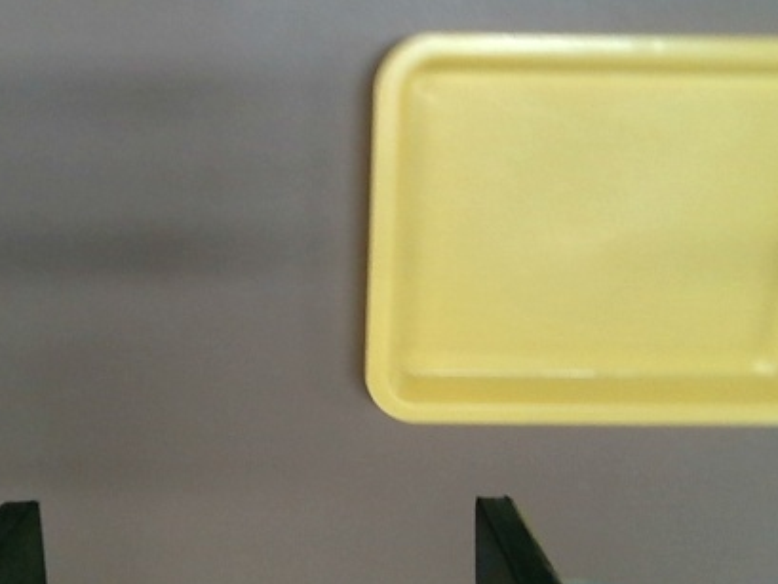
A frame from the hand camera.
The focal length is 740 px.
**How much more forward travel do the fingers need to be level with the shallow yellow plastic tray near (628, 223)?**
34.5 cm.

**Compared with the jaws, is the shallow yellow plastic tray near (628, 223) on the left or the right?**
Right.

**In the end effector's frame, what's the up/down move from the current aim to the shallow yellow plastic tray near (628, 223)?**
3.4 cm up.

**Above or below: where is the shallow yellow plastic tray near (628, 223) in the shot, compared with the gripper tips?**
Above.

